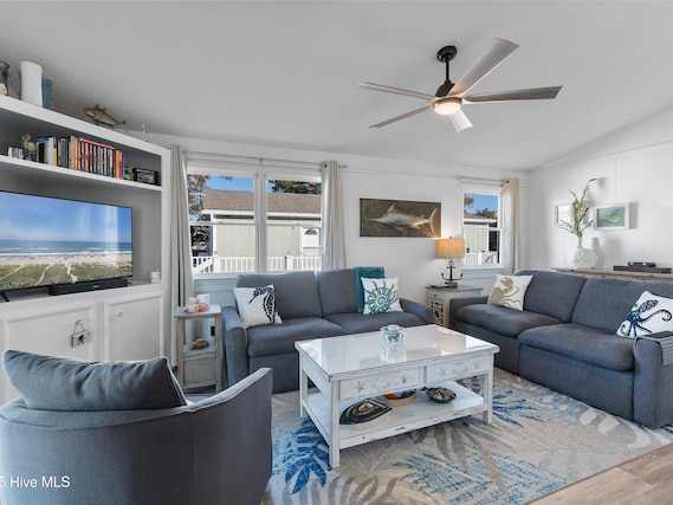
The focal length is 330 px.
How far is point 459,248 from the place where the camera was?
4.43m

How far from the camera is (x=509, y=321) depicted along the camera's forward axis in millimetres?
3054

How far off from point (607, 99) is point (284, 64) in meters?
3.63

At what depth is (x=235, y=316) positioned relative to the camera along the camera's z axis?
2926 mm

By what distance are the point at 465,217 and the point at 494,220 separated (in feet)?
1.99

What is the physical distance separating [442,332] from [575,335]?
1.06 meters

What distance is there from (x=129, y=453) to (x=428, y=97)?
2.35 metres

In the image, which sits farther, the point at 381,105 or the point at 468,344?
the point at 381,105

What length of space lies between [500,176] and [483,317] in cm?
294

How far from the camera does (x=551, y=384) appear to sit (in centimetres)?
263

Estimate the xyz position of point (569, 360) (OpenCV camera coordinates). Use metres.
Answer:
(1.79, 0.83, 2.51)

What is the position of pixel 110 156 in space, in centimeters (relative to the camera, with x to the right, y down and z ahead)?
(-192, -82, 283)

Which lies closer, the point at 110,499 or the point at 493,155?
the point at 110,499

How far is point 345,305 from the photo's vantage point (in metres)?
3.61

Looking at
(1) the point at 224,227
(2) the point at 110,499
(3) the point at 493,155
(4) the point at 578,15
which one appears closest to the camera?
(2) the point at 110,499

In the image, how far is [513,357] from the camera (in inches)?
117

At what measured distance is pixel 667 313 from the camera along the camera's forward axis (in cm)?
232

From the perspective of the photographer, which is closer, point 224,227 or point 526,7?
point 526,7

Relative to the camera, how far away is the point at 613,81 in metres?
3.36

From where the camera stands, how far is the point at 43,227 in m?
2.44

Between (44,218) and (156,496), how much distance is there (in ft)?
7.98

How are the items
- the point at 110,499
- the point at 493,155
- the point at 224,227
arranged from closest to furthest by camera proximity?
the point at 110,499 < the point at 224,227 < the point at 493,155

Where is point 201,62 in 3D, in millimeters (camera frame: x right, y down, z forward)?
(-1027, -1451, 2527)
